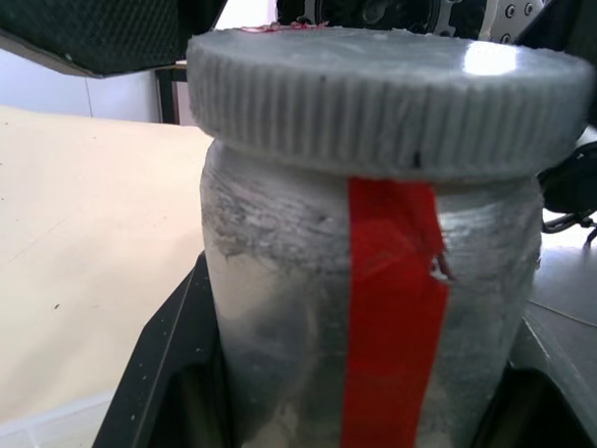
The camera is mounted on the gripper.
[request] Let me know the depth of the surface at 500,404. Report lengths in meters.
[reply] 0.060m
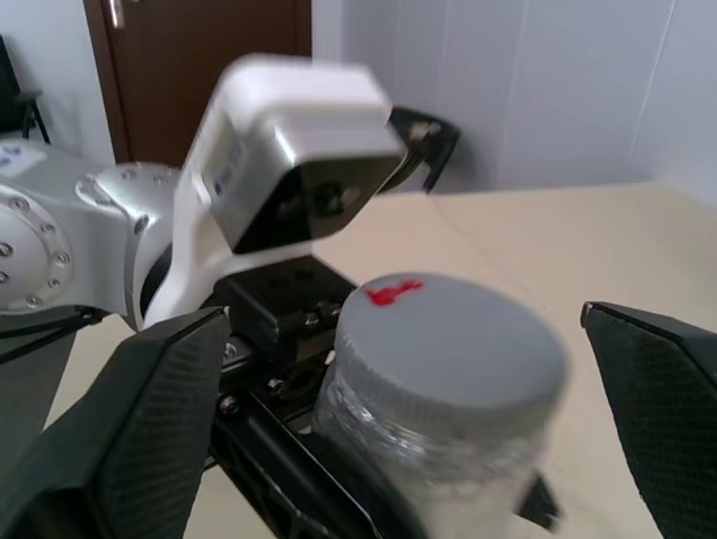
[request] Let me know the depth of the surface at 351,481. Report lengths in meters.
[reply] 0.110m
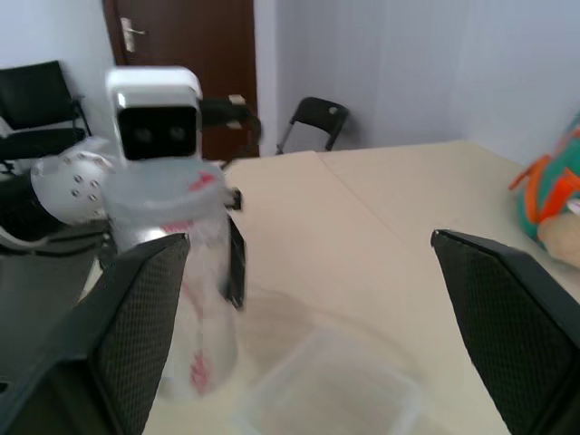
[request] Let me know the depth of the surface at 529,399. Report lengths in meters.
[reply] 0.064m
